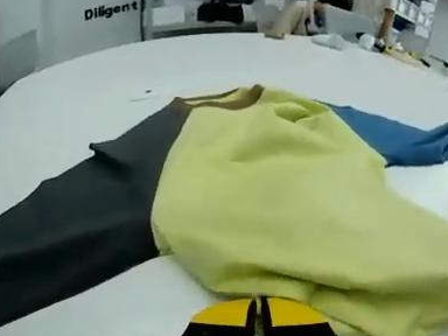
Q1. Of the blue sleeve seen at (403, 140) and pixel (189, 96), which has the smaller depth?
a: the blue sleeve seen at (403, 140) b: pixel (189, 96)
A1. a

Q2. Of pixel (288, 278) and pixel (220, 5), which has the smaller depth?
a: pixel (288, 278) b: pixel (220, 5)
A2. a

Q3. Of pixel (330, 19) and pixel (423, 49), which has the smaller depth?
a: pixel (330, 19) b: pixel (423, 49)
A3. a

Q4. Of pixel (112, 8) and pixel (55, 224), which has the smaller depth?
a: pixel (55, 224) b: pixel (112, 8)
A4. a

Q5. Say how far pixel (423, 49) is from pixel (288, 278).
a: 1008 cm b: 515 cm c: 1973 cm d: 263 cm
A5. b

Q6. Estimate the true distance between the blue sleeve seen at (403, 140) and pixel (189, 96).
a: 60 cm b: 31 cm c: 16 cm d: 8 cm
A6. b

